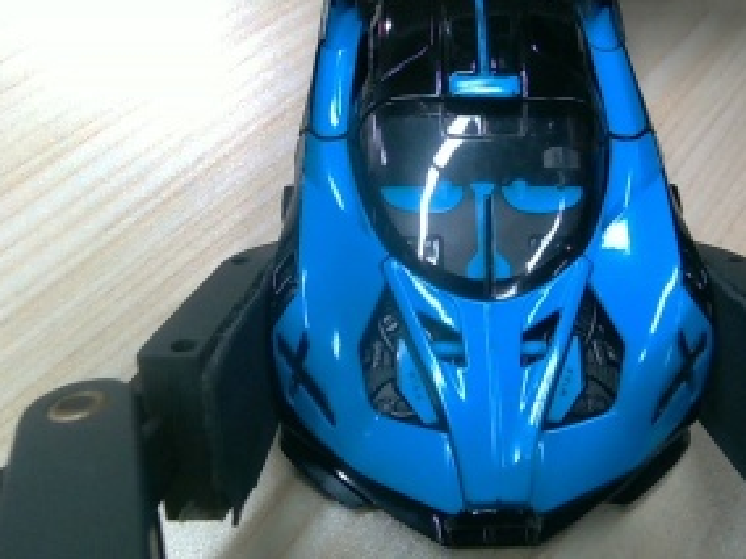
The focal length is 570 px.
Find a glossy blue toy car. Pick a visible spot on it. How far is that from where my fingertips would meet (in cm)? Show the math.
Where the fingertips would meet: at (474, 282), depth: about 11.4 cm
Glossy blue toy car: at (492, 310), depth: about 7.8 cm
Forward = object depth - fingertip depth = 7.8 - 11.4 = -3.6 cm
Right of the fingertips: about 0.0 cm
Down from the fingertips: about 0.2 cm
Distance = sqrt(forward^2 + right^2 + down^2) = sqrt((-3.6)^2 + 0.0^2 + 0.2^2) = 3.6 cm
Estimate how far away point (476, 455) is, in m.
0.072
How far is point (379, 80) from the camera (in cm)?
9.1
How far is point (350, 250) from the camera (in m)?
0.082
